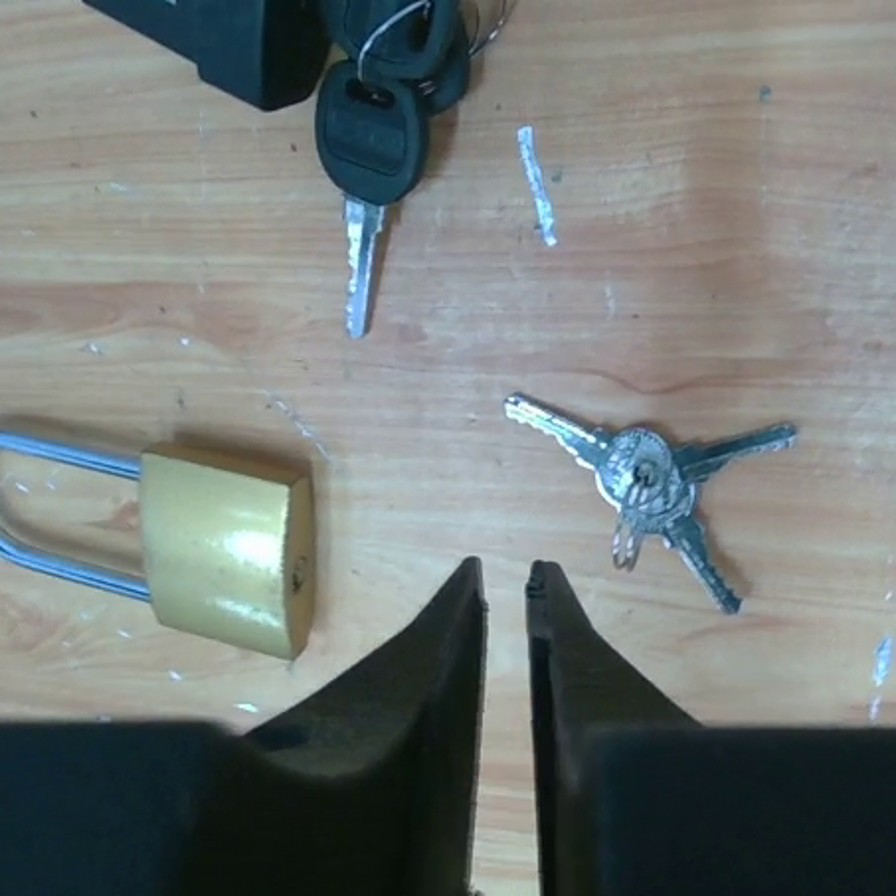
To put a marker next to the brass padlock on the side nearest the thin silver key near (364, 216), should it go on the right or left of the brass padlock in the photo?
right
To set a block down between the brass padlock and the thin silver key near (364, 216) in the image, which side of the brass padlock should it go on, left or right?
right
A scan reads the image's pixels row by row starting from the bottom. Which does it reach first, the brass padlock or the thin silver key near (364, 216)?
the brass padlock
